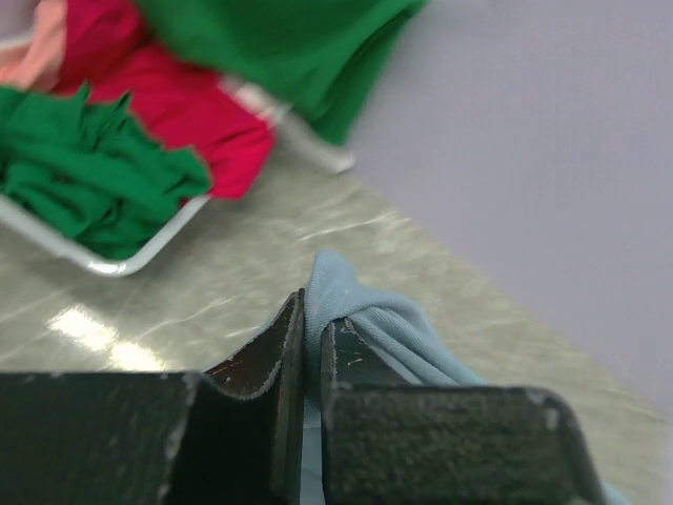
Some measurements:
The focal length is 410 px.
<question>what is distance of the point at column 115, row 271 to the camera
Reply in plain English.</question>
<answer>Depth: 39.2 centimeters.</answer>
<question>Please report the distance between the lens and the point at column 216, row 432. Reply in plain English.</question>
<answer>Roughly 4.1 centimeters from the viewpoint.</answer>
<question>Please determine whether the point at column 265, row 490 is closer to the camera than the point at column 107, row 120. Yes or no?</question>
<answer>Yes.</answer>
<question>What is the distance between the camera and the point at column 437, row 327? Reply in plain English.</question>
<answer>Looks like 65.5 centimeters.</answer>
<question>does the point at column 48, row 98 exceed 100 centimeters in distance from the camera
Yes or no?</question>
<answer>No.</answer>
